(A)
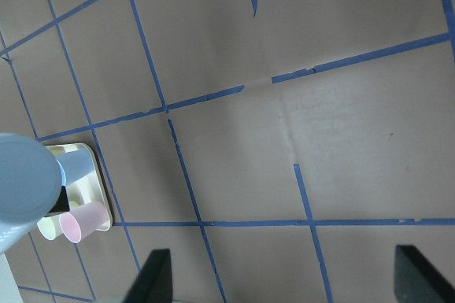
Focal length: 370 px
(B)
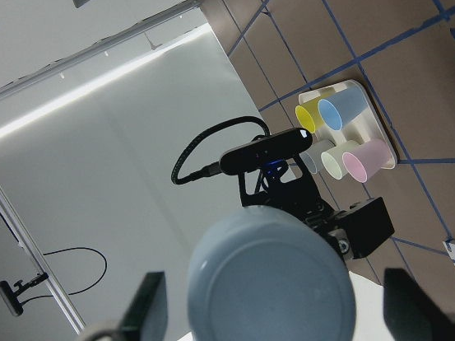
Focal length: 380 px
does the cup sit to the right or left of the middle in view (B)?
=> right
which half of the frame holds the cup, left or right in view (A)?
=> left
